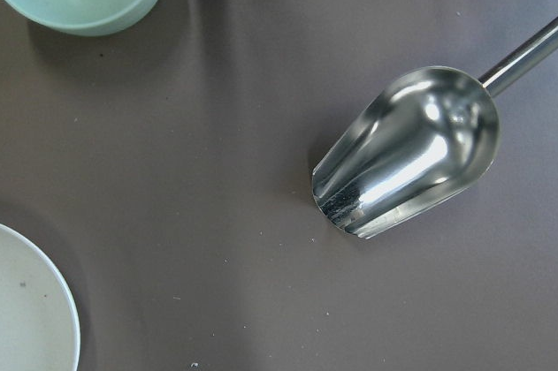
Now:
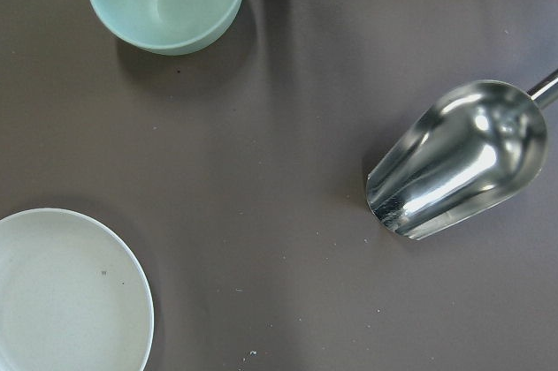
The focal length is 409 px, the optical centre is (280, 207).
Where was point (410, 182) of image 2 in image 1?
[359, 175]
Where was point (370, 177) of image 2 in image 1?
[316, 171]
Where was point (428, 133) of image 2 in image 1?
[377, 122]
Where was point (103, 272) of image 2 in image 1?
[22, 284]
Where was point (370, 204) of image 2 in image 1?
[317, 200]
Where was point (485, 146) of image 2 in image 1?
[436, 136]
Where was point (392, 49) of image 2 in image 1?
[338, 31]
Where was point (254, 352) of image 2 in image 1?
[195, 364]
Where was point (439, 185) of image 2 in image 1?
[389, 179]
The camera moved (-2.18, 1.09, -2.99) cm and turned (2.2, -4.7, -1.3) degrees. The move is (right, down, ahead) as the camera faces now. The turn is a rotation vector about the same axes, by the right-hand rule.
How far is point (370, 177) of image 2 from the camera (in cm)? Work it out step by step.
Same point in image 1: (316, 171)
Lens distortion: small
Without the rotation = (316, 171) rotated by (-2.2, 4.7, 1.3) degrees = (351, 188)
Disparity in x = 351 - 370 = -19 px
Pixels from centre = 351 - 280 = 71 px
Depth = (focal length · move right - pixels from centre · move ahead) / disparity = (409 · (-2.18) - 71 · (-2.99)) / (-19) = (-891.62 - (-212.29)) / (-19) = -679.33 / (-19) = 35.8 cm
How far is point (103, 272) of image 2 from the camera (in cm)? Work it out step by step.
Same point in image 1: (22, 284)
Lens distortion: small
Without the rotation = (22, 284) rotated by (-2.2, 4.7, 1.3) degrees = (63, 291)
Disparity in x = 63 - 103 = -40 px
Pixels from centre = 63 - 280 = -217 px
Depth = (focal length · move right - pixels from centre · move ahead) / disparity = (409 · (-2.18) - (-217) · (-2.99)) / (-40) = (-891.62 - 648.83) / (-40) = -1540.45 / (-40) = 38.5 cm
